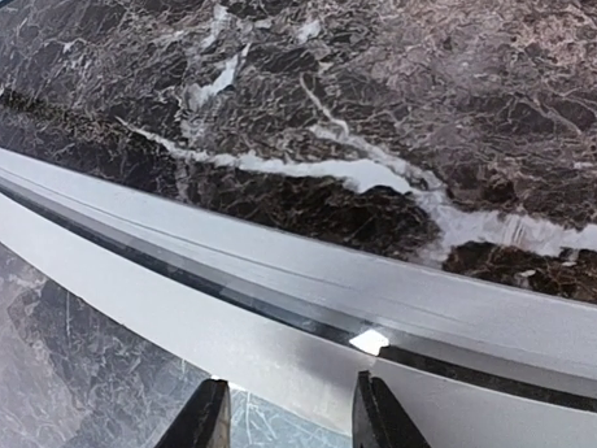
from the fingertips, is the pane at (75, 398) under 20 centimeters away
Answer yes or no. Yes.
